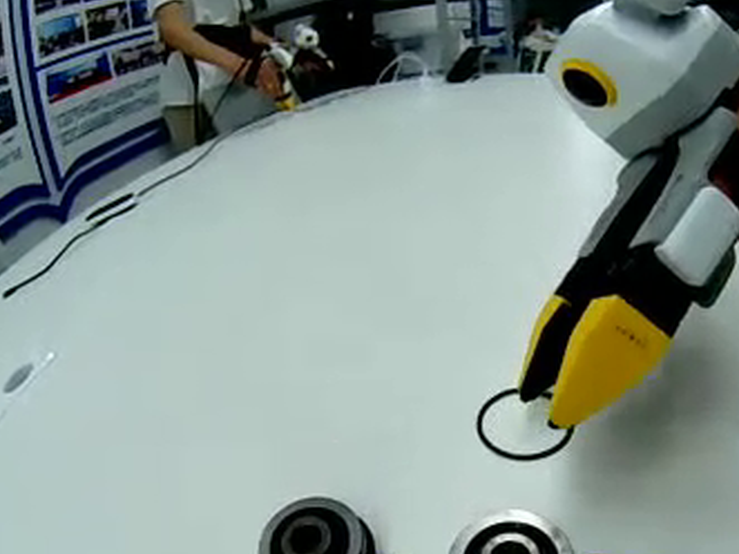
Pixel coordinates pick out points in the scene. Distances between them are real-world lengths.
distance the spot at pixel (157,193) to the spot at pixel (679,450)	90 centimeters
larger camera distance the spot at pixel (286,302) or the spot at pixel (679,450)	the spot at pixel (286,302)
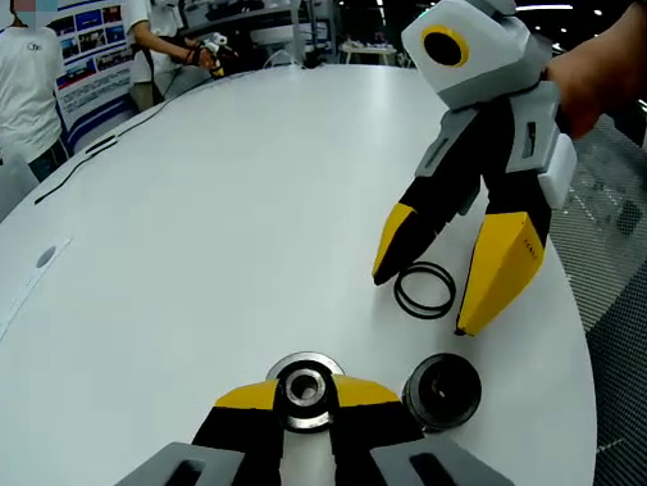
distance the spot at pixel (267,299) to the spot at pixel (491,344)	16 centimeters
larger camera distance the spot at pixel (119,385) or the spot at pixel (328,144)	the spot at pixel (328,144)
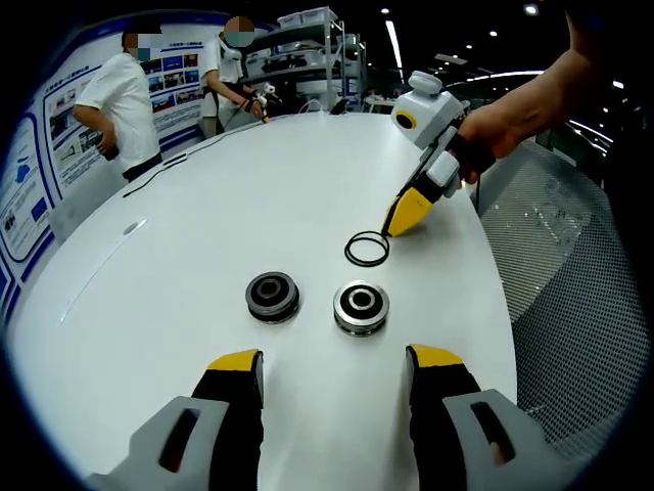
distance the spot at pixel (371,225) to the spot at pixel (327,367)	17 centimeters
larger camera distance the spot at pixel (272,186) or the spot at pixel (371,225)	the spot at pixel (272,186)
